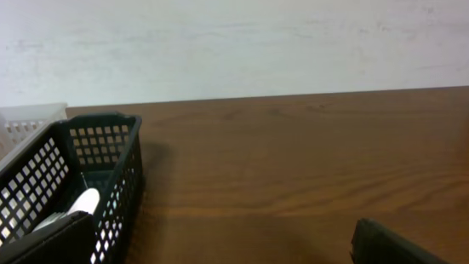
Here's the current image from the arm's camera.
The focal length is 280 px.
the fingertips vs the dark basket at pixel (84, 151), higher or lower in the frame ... lower
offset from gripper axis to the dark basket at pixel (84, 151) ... left 19.6 cm / down 11.1 cm
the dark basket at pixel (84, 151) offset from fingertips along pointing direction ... 27.3 cm
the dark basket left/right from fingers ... left 19.6 cm
